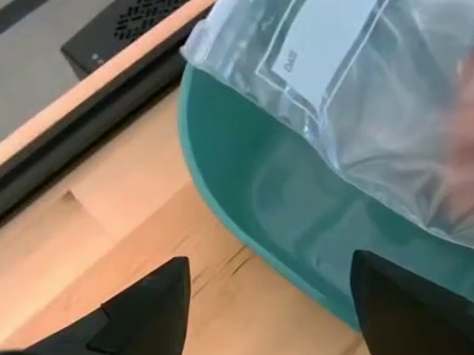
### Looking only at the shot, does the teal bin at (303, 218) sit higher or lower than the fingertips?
higher

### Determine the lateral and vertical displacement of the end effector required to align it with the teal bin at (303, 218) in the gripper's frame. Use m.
0.029 meters right, then 0.031 meters down

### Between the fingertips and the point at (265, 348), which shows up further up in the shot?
the fingertips

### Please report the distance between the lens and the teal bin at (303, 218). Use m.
0.231 meters

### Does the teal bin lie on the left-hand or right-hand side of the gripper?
right

